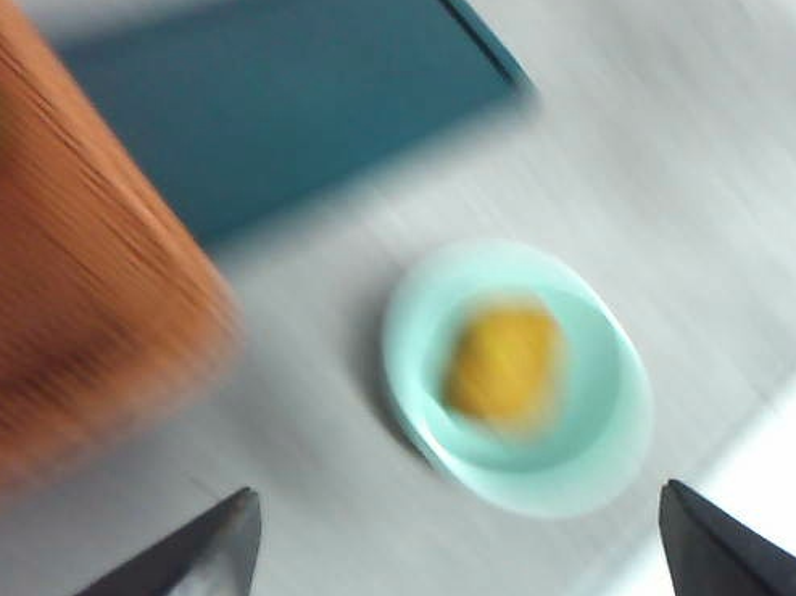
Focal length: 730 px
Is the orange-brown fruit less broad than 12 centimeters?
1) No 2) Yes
2)
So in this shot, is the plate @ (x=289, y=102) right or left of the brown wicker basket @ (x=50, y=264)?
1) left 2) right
2)
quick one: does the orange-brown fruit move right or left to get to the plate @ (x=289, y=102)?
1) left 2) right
1)
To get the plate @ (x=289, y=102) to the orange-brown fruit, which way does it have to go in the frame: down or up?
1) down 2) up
1)
